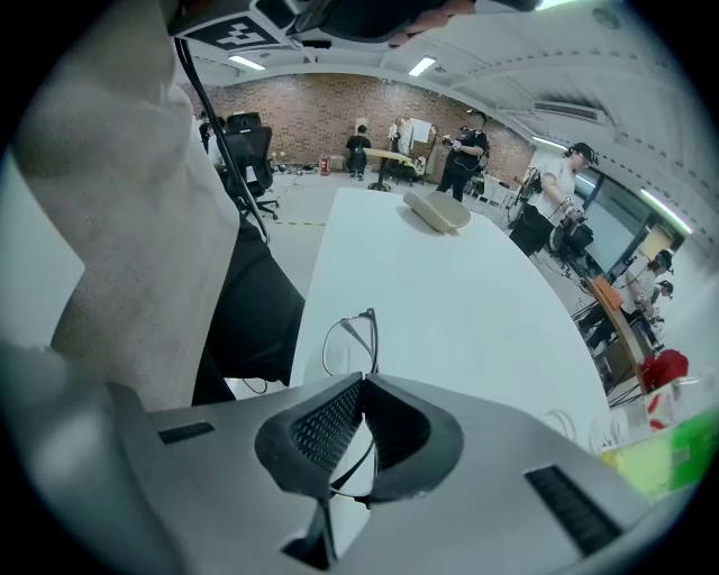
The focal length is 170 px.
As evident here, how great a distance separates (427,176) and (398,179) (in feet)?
2.912

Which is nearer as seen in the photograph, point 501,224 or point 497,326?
point 497,326

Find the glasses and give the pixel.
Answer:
(349, 343)

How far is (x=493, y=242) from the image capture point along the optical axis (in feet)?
1.389

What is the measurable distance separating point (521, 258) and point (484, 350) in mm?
410

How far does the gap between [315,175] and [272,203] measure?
171.0 cm

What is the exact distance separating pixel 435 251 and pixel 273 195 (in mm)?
2842

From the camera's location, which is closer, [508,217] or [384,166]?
[384,166]

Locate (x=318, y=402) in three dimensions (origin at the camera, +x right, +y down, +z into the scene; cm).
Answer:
(-2.2, 5.2, 7.0)

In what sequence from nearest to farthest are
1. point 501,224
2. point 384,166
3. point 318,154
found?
1. point 384,166
2. point 501,224
3. point 318,154

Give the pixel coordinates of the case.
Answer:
(437, 210)

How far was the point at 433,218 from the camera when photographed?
0.354 m

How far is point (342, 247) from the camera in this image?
0.289 metres

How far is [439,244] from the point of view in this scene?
0.348 m

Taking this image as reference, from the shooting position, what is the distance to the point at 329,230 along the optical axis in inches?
12.52

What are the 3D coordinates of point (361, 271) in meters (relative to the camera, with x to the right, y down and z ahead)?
(-0.005, -0.031, 0.259)

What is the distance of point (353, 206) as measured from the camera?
1.338 feet

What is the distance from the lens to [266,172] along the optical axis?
1.448 meters

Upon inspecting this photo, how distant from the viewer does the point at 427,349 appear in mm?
191
